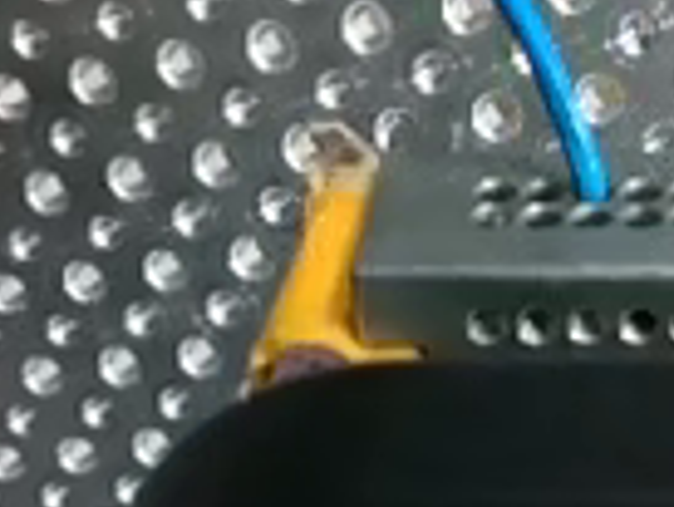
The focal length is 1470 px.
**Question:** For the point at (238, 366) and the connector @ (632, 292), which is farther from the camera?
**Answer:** It's the point at (238, 366).

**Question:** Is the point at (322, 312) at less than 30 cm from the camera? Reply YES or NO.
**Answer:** YES.

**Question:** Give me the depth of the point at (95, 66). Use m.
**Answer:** Around 0.31 m.

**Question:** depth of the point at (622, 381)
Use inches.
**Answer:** 4 in.

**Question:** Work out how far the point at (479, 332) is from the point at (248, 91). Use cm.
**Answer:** Just about 18 cm.

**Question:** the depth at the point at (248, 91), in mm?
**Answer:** About 293 mm.

